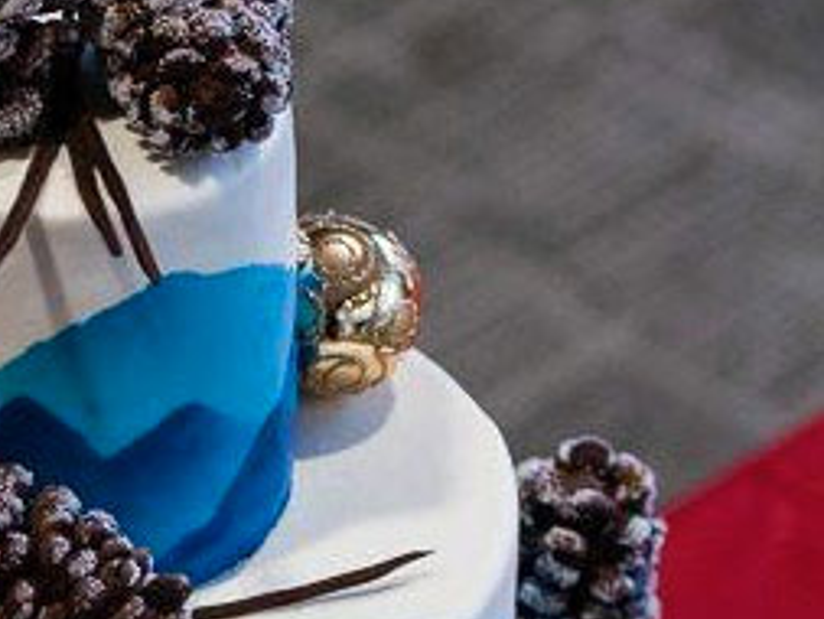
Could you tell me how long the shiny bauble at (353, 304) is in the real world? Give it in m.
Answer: 0.04 m
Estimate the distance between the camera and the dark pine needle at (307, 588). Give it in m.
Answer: 1.30 m
